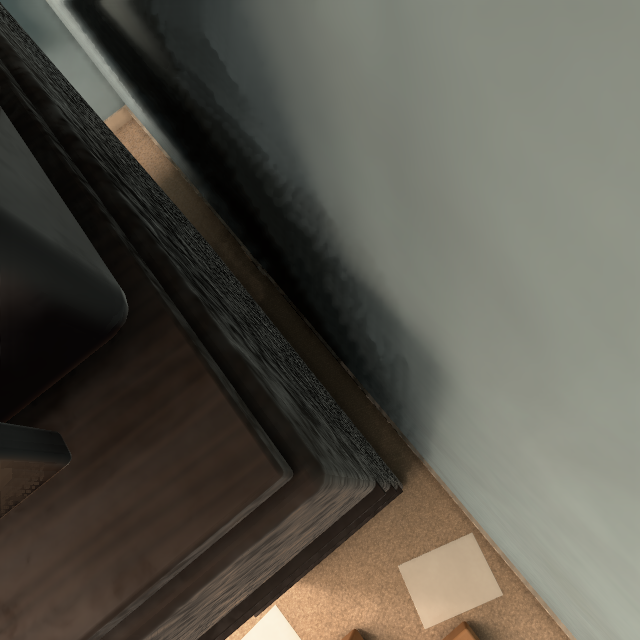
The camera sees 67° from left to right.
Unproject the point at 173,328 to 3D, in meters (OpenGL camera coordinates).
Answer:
(-0.131, -0.008, -0.433)

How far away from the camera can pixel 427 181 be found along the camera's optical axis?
23.4 centimetres

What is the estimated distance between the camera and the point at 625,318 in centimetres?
17.5

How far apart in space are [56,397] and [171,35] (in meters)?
0.378

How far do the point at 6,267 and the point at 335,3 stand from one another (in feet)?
0.744

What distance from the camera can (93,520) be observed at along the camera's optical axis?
39.0 cm

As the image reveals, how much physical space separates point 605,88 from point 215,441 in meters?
0.350

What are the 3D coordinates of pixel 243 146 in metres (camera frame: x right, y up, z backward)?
(-0.093, 0.212, -0.590)

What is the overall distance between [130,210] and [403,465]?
1994mm

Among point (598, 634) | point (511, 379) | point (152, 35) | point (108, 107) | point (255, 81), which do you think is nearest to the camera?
point (511, 379)

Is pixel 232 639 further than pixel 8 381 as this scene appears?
Yes

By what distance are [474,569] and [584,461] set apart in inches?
81.10

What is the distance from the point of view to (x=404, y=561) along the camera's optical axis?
2.138 meters

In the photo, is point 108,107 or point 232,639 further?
point 108,107

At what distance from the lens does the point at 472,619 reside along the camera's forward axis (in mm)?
2019

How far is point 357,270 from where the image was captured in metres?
0.525

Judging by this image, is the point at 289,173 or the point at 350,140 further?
the point at 289,173

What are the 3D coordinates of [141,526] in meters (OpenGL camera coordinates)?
(-0.140, -0.162, -0.381)

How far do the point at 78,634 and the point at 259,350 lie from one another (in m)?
0.393

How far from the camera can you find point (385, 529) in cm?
219.5

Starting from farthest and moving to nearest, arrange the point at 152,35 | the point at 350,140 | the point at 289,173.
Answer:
the point at 152,35 > the point at 289,173 > the point at 350,140

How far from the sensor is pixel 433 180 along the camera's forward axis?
22.8 cm

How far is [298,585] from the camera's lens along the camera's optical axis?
2.190 m
